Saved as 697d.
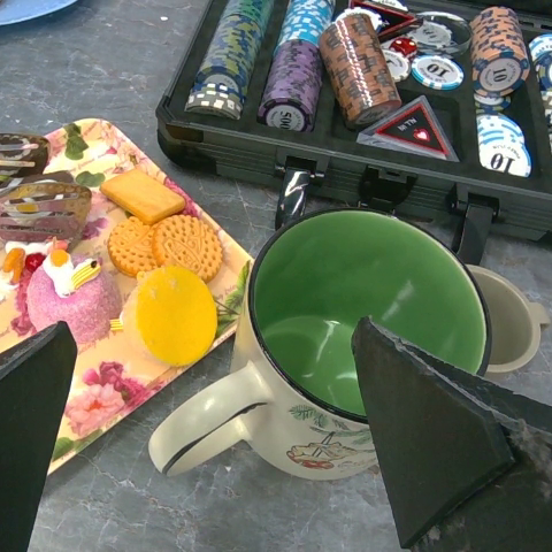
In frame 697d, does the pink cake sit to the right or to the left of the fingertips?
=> left
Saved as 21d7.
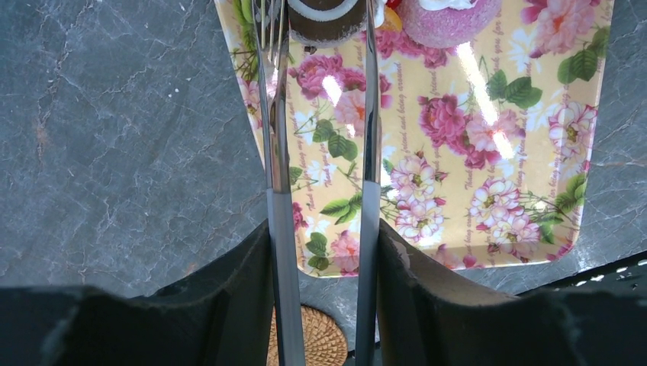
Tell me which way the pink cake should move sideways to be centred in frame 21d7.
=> left
